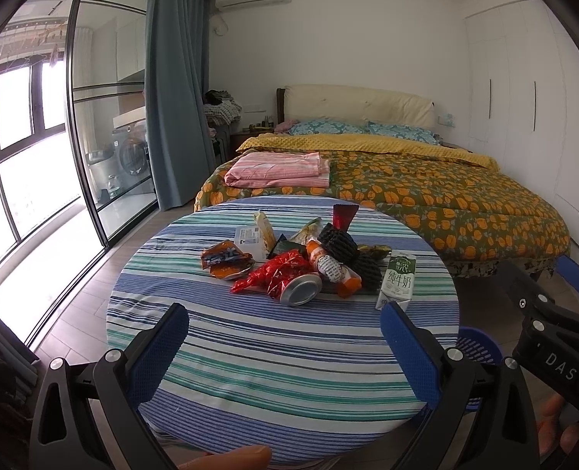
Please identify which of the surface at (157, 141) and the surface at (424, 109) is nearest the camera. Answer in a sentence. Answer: Measured from the camera, the closer of the surface at (157, 141) and the surface at (424, 109) is the surface at (157, 141).
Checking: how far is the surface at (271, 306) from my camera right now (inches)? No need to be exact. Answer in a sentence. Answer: The z-distance from the camera to the surface at (271, 306) is 13 inches.
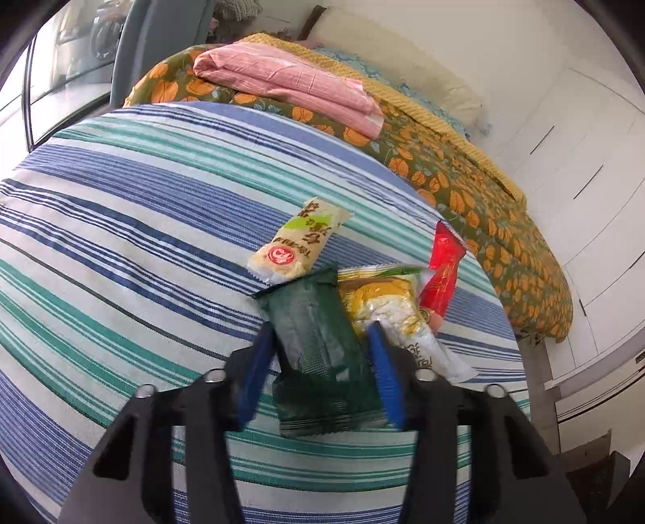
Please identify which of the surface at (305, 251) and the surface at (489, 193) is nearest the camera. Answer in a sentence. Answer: Measured from the camera, the closer of the surface at (305, 251) and the surface at (489, 193) is the surface at (305, 251).
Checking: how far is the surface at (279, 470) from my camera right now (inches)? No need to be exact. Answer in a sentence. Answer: The z-distance from the camera to the surface at (279, 470) is 4 inches.
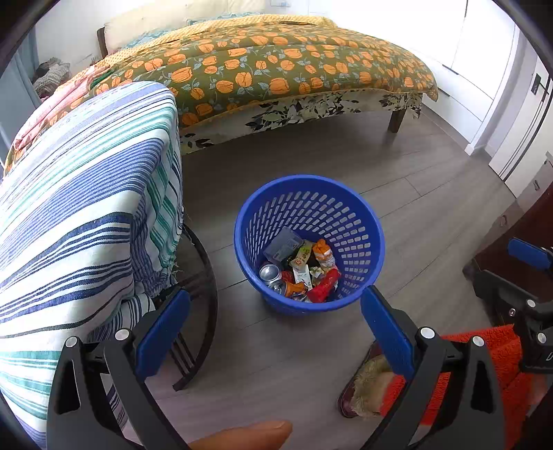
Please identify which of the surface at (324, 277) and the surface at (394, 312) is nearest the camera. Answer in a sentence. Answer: Measured from the camera, the closer of the surface at (324, 277) and the surface at (394, 312) is the surface at (394, 312).
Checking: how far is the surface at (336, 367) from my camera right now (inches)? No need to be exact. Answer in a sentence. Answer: The z-distance from the camera to the surface at (336, 367) is 18 inches.
